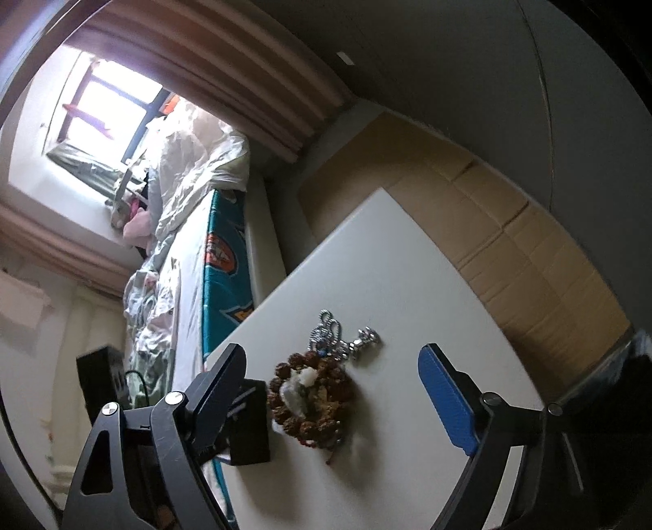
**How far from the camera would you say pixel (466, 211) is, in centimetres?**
Maybe 64.7 centimetres.

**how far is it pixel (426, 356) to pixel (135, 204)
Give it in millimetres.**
Approximately 2359 millimetres.

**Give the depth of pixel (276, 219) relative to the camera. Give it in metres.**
Roughly 1.339 metres.

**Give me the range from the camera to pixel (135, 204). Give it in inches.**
Around 62.8 inches.

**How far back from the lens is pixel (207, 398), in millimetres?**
75 millimetres or so.

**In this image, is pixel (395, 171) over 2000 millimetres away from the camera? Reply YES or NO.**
NO

